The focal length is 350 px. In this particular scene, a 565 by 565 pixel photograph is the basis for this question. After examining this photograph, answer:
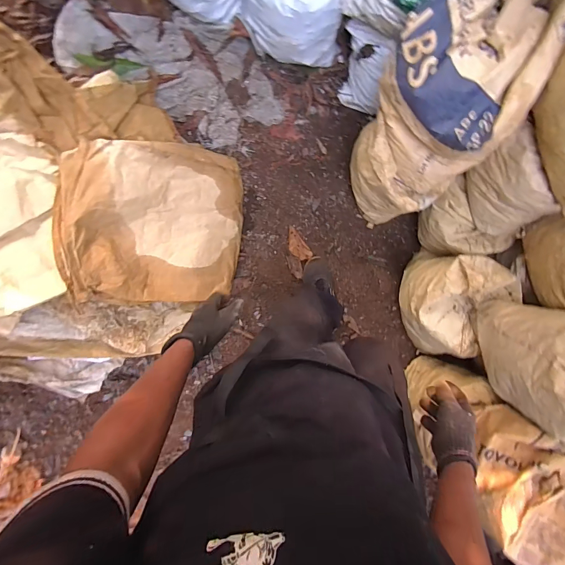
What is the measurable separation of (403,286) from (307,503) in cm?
97.1

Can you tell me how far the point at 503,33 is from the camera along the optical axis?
0.61 meters

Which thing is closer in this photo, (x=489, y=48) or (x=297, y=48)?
(x=489, y=48)

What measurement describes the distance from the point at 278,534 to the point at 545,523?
2.965 feet

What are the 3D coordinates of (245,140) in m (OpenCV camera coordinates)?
(-0.124, -0.502, 1.174)

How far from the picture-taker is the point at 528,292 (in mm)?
979

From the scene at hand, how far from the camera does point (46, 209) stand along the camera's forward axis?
96.3 centimetres

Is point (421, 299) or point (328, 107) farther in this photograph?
point (328, 107)

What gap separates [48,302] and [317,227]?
828mm

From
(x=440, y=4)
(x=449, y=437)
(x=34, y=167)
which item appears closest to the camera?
(x=449, y=437)

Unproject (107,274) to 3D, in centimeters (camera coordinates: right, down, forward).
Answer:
(-44.7, -3.1, 96.9)

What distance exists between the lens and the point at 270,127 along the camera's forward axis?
3.816 feet

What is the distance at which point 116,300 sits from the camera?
3.255 feet

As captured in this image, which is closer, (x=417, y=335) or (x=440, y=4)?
(x=440, y=4)

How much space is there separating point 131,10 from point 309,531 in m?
1.34

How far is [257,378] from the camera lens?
1.516 feet

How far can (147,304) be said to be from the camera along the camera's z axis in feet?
3.64

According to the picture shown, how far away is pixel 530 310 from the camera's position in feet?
2.90

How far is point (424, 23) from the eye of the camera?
0.65 m

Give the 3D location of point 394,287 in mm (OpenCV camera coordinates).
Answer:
(433, 13, 1277)

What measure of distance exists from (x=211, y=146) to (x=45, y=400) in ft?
3.08

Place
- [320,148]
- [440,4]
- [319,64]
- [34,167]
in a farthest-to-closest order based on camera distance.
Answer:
[320,148], [319,64], [34,167], [440,4]

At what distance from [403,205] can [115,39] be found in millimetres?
1001
